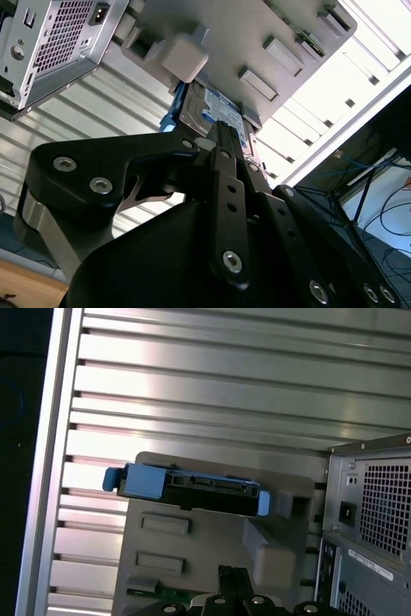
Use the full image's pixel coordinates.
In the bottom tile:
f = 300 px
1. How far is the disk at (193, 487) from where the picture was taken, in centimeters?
Approximately 21.5 centimeters
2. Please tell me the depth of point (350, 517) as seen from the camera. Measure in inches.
Approximately 12.7 inches
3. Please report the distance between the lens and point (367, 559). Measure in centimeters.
Approximately 25.2 centimeters
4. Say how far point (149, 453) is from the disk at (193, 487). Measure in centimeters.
Approximately 16.6 centimeters
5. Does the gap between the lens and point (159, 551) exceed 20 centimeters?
Yes
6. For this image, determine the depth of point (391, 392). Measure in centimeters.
Approximately 37.1 centimeters
